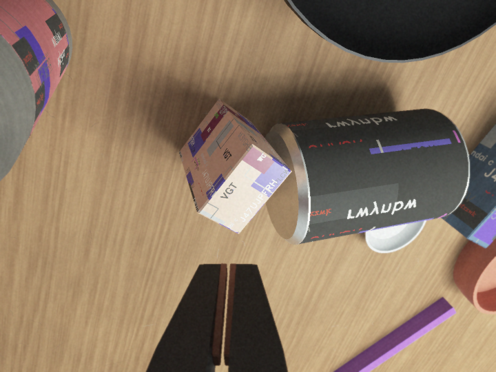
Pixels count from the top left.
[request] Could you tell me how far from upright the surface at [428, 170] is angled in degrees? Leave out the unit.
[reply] 65
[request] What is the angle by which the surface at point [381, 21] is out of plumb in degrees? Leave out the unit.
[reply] 43
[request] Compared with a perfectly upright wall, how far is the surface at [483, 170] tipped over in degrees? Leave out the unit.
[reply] 0
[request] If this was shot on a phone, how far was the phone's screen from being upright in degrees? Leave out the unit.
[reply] 56
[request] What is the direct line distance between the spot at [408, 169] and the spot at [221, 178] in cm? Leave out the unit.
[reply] 10.6
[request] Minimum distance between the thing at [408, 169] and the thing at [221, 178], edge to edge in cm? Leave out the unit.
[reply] 0.6
